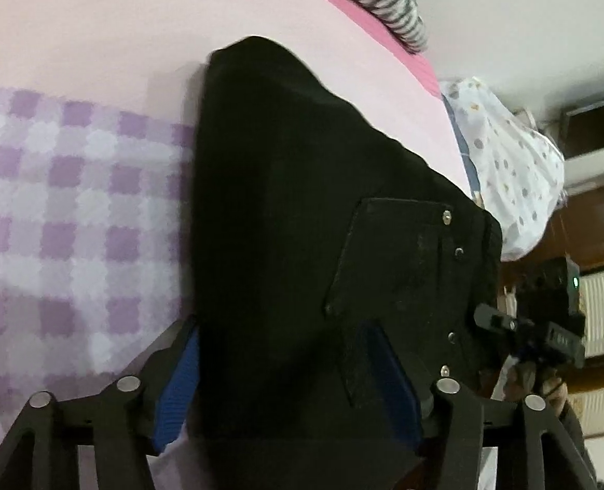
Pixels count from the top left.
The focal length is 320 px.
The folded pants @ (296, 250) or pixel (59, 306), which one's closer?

pixel (59, 306)

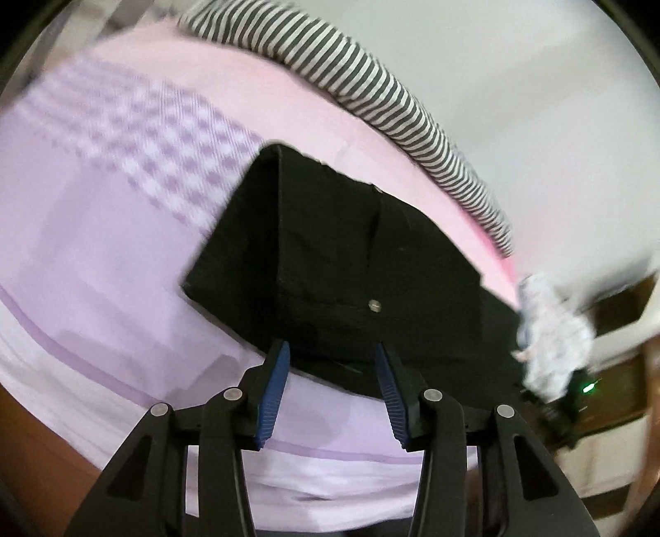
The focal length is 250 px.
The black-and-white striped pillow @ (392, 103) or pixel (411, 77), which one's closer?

black-and-white striped pillow @ (392, 103)

